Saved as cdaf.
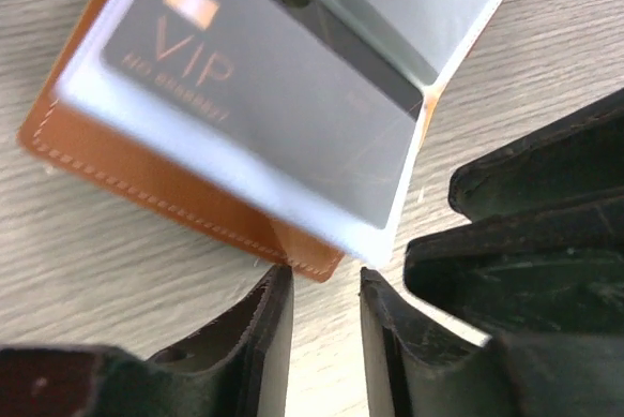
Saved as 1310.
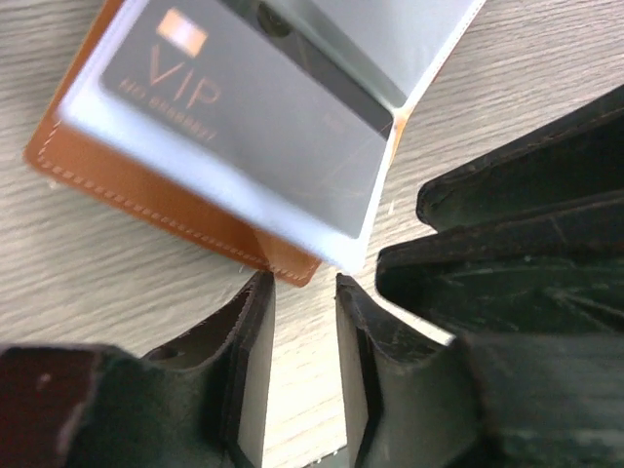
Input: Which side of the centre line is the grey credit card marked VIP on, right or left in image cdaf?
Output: left
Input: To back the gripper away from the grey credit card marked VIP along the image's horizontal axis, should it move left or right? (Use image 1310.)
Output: right
